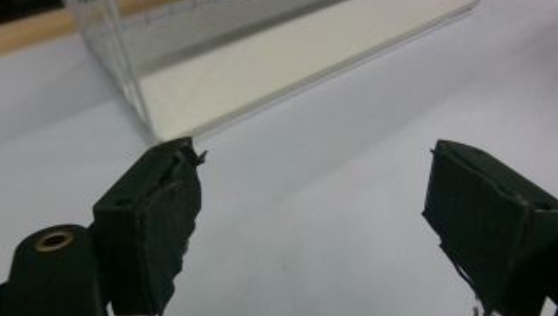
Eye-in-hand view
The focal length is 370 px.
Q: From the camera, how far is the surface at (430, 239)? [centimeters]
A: Approximately 24cm
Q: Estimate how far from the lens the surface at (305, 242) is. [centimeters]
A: Approximately 23cm
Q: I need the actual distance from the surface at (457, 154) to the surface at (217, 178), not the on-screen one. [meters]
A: Approximately 0.19m
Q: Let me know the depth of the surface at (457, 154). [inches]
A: Approximately 4in
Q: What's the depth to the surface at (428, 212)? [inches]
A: Approximately 4in
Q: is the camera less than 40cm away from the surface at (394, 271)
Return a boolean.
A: True
